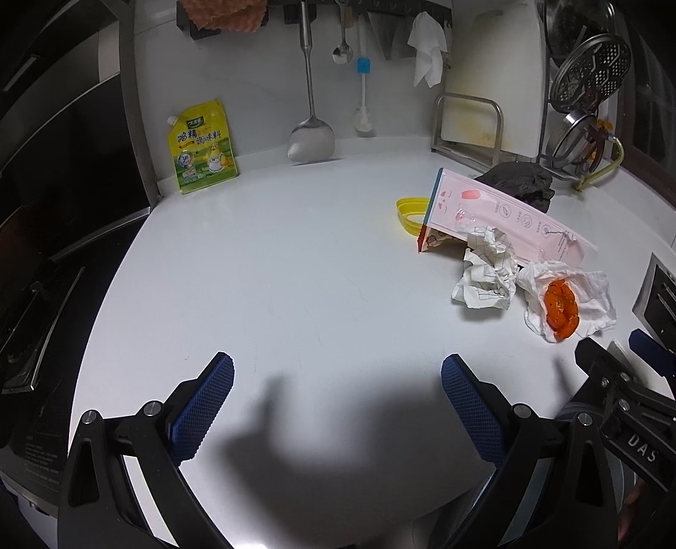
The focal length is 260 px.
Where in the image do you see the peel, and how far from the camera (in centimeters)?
[560, 306], 14.6 centimeters

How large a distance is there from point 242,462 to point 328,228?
0.24 m

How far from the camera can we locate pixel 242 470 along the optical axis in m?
0.11

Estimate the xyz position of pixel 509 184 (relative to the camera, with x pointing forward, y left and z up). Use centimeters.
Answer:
(18.9, -15.8, 9.1)

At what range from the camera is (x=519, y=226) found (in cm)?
18.2

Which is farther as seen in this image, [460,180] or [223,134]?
[223,134]

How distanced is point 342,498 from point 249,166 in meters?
0.56

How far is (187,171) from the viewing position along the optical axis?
0.42 meters

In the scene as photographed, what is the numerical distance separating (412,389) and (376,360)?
0.03 meters

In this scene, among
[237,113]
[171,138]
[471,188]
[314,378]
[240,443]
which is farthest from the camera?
[237,113]

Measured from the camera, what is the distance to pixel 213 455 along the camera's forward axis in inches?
4.34

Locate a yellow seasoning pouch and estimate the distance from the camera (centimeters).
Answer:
(203,148), 41.5 centimeters

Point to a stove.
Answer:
(38, 296)

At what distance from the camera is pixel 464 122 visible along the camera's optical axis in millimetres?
454

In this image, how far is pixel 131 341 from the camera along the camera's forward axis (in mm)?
169

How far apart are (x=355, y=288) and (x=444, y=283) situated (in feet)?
0.26

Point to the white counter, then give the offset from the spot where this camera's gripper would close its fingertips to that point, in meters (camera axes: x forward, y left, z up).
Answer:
(275,287), offset (0.085, 0.053, 0.031)

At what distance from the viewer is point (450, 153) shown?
0.53 metres

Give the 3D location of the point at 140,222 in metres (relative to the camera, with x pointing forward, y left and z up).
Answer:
(0.364, 0.361, 0.111)

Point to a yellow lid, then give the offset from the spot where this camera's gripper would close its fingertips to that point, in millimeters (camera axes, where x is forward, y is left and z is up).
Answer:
(410, 209), offset (168, -88, 124)

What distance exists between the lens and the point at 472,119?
430 mm

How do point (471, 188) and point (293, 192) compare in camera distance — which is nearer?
point (471, 188)
